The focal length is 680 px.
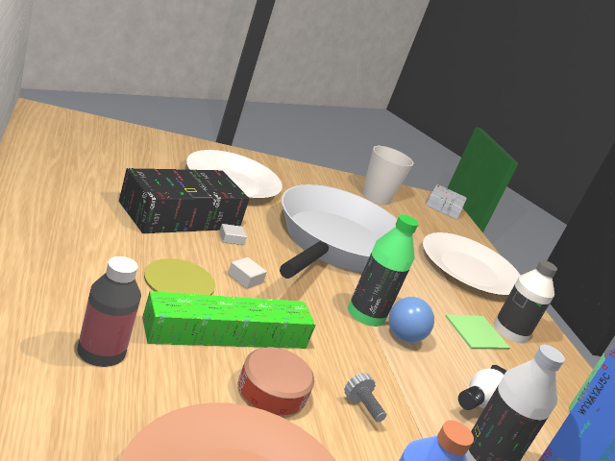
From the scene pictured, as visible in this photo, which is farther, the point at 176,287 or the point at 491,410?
the point at 176,287

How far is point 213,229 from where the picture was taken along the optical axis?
1087 millimetres

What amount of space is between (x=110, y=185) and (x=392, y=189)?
56.8 centimetres

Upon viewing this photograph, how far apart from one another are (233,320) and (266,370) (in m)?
0.084

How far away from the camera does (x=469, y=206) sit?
2.817 m

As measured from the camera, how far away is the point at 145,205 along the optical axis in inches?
39.39

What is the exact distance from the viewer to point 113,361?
757mm

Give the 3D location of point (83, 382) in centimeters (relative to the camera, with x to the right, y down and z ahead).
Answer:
(-23.5, 16.0, 72.4)

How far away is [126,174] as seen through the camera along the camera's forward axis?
1.046 m

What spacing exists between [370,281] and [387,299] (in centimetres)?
3.7

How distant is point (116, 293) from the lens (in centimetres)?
71.6

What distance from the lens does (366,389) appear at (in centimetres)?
82.2

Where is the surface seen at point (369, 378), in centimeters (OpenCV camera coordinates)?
(7.5, 18.1, 82.1)

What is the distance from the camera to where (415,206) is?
1467 millimetres

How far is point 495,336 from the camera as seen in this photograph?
1077 mm

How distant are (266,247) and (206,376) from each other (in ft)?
1.123

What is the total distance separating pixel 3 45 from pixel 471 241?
2.918ft

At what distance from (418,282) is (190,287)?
420 millimetres

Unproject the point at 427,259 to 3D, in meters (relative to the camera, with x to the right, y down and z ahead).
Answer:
(0.223, 0.055, 1.251)
